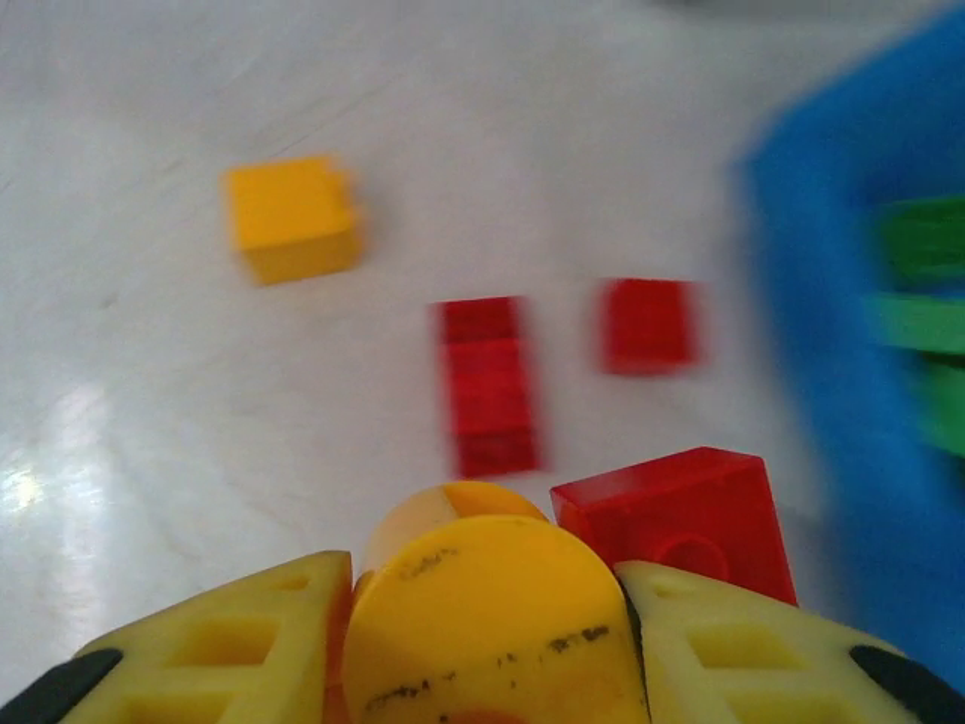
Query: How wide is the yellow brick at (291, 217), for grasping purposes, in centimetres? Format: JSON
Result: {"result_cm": 4.3}
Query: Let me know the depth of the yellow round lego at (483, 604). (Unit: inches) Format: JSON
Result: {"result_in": 2.7}
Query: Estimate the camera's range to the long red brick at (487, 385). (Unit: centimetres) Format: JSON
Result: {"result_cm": 20.4}
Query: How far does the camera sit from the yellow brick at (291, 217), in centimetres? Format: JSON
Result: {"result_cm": 20.1}
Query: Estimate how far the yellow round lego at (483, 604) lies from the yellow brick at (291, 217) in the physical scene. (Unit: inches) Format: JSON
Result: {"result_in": 6.5}
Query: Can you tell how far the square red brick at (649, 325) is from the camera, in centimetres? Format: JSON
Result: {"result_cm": 21.5}
